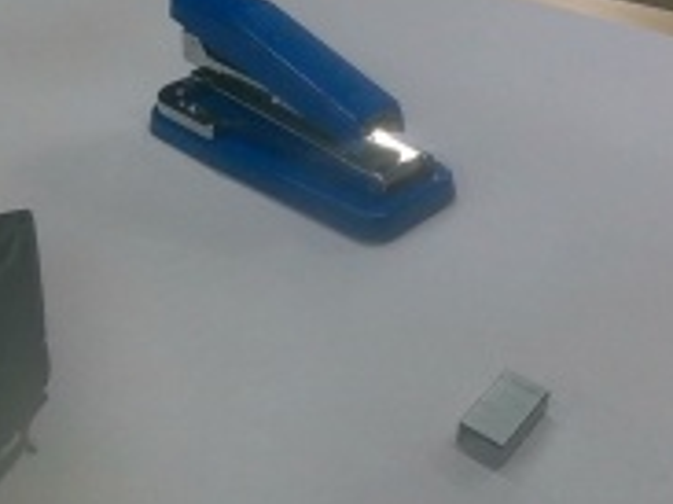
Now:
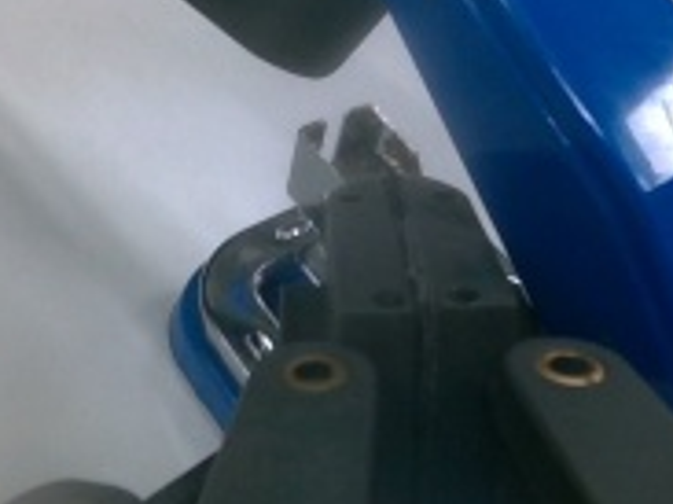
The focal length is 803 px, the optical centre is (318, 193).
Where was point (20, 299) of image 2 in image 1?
[85, 134]
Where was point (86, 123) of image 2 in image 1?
[98, 89]
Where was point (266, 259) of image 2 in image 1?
[179, 89]
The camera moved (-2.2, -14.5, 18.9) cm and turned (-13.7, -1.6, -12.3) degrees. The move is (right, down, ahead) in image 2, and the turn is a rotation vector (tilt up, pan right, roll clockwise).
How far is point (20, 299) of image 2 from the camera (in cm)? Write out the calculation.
Same point in image 1: (85, 134)
Lens distortion: small
With the camera's turn undone = (85, 134) rotated by (13.7, 1.6, 12.3) degrees = (137, -113)
Shift in y = -113 - 299 = -412 px
Pixels from centre = -113 - 193 = -306 px
Depth = (focal length * move down - pixels from centre * move ahead) / shift = (803 * (-14.5) - (-306) * 18.9) / (-412) = (-11643.5 - (-5783.4)) / (-412) = -5860.1 / (-412) = 14.2 cm
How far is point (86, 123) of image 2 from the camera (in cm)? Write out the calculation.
Same point in image 1: (98, 89)
Lens distortion: small
With the camera's turn undone = (98, 89) rotated by (13.7, 1.6, 12.3) degrees = (158, -160)
Shift in y = -160 - 123 = -283 px
Pixels from centre = -160 - 193 = -353 px
Depth = (focal length * move down - pixels from centre * move ahead) / shift = (803 * (-14.5) - (-353) * 18.9) / (-283) = (-11643.5 - (-6671.7)) / (-283) = -4971.8 / (-283) = 17.6 cm
